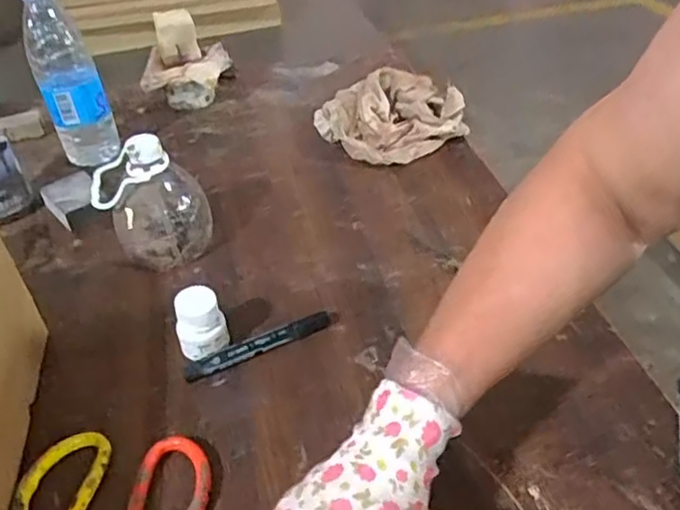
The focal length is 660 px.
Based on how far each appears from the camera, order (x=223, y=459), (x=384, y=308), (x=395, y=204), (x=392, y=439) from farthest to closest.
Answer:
1. (x=395, y=204)
2. (x=384, y=308)
3. (x=223, y=459)
4. (x=392, y=439)

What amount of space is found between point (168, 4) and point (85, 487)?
5.057 feet

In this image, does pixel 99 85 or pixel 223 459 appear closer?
pixel 223 459

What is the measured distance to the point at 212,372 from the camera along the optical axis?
0.527m

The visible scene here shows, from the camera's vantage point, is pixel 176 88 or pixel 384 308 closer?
pixel 384 308

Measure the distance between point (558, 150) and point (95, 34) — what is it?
1.469m

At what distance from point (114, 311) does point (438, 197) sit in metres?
0.346

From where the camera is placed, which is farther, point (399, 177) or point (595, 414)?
point (399, 177)

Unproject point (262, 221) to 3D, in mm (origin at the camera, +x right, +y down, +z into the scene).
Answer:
(-81, -35, 686)

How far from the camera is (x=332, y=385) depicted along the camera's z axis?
1.731ft

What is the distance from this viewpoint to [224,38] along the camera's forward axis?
1718mm

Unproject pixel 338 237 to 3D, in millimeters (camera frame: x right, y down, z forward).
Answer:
(-2, -18, 662)

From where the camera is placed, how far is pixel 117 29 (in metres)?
1.632

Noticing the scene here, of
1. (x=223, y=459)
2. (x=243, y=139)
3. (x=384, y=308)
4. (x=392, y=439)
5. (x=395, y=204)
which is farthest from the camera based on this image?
(x=243, y=139)

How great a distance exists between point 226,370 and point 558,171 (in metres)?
0.299

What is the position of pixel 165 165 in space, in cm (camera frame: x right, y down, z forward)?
(-15.9, -8.2, 59.8)

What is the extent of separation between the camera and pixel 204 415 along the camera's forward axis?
50.2cm

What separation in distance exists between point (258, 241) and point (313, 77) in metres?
0.337

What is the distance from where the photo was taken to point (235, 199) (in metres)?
0.714

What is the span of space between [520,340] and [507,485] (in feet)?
0.414

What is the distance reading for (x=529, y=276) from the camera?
38.0 cm

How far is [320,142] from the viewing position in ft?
2.585

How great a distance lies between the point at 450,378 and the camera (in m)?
0.361
